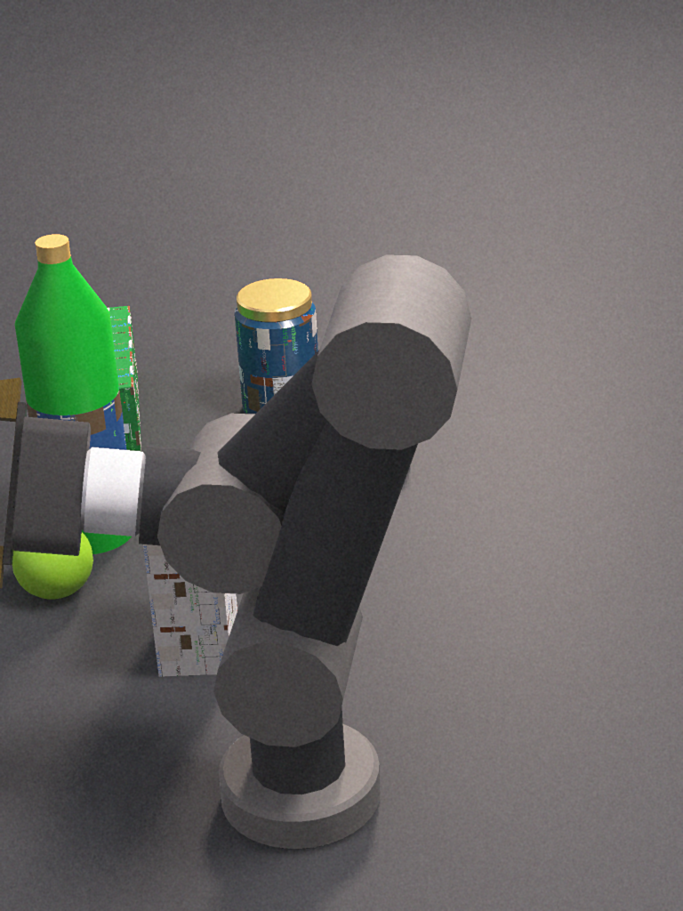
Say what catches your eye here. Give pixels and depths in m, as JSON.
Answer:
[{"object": "jar", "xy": [272, 337], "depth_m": 1.979}]

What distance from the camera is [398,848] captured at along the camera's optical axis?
4.789 feet

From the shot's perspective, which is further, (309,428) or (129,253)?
(129,253)

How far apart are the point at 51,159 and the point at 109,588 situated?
3.698 feet

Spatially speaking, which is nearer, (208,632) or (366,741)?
(366,741)

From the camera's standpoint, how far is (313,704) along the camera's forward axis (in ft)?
4.588

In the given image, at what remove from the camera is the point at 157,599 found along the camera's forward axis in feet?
5.317

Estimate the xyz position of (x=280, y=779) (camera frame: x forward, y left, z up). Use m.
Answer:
(1.461, 0.047, -0.249)

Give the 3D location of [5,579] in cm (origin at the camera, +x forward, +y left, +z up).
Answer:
(180.7, 31.9, -11.8)

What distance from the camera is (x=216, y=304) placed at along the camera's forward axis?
230.4cm

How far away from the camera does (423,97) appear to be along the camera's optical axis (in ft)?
9.505

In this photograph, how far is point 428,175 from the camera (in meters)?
2.626

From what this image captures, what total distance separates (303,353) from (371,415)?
74.2 centimetres

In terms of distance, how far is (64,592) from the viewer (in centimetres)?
175.3

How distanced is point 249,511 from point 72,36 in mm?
2053

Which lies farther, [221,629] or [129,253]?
[129,253]

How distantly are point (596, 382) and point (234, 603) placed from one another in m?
0.575

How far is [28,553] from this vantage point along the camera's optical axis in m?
1.738
